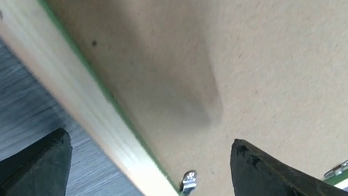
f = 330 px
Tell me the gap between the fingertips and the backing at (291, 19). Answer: 3.3 inches.
